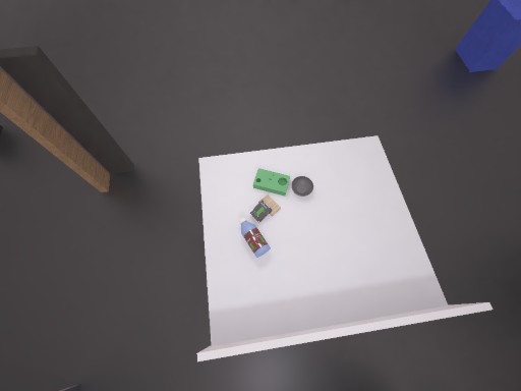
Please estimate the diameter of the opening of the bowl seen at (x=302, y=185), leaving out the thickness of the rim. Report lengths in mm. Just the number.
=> 88
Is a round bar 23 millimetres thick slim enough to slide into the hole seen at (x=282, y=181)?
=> Yes.
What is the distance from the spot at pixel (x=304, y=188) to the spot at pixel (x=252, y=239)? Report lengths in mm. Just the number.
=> 324
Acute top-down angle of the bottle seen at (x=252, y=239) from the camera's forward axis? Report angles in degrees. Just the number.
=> 34
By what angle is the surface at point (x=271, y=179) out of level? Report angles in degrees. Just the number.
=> 0
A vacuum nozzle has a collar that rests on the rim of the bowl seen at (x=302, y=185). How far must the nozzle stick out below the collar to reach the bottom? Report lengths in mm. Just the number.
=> 30
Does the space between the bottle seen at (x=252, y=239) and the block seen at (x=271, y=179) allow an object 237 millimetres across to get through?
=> No.
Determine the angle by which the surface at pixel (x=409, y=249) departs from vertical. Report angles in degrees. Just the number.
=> 90
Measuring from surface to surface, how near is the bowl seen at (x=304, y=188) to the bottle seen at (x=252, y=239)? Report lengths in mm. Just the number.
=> 211
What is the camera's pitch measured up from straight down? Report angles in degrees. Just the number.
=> 25
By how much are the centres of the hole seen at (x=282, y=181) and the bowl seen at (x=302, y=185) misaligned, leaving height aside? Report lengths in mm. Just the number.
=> 84
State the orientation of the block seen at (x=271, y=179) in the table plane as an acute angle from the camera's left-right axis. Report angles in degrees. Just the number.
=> 16
